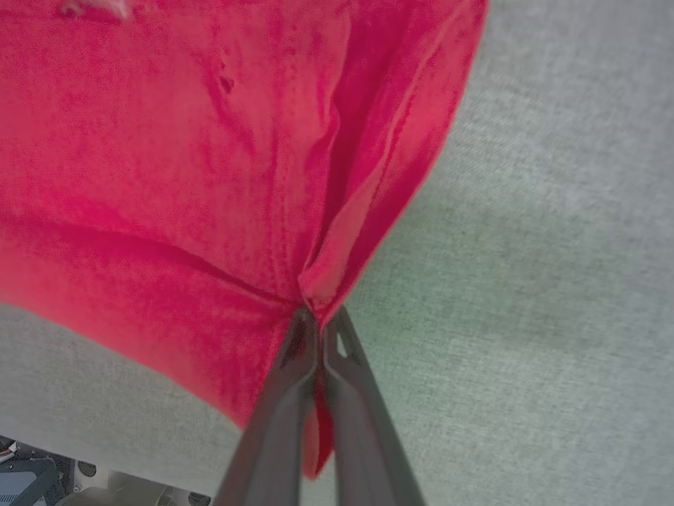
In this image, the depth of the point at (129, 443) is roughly 6 in.
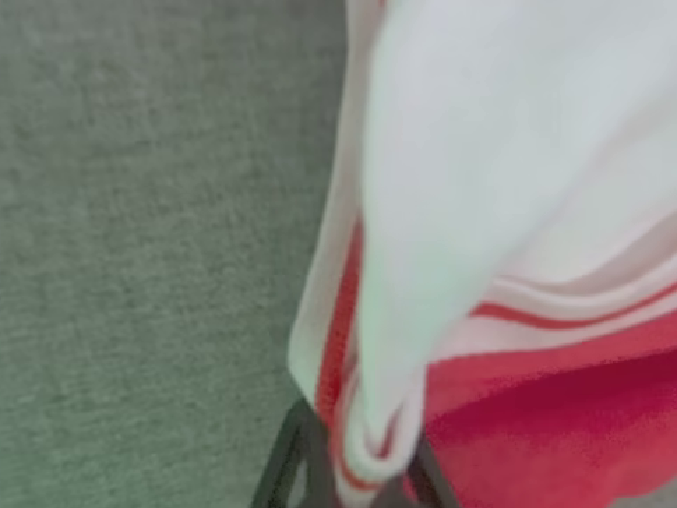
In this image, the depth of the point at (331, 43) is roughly 4 in.
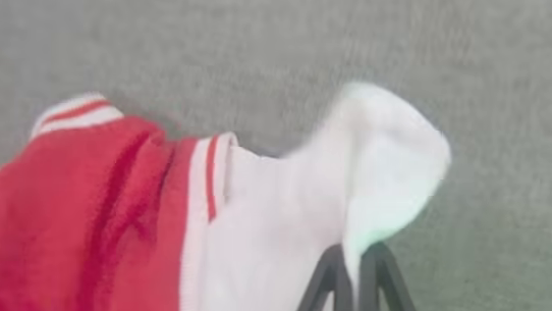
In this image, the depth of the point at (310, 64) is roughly 8 in.
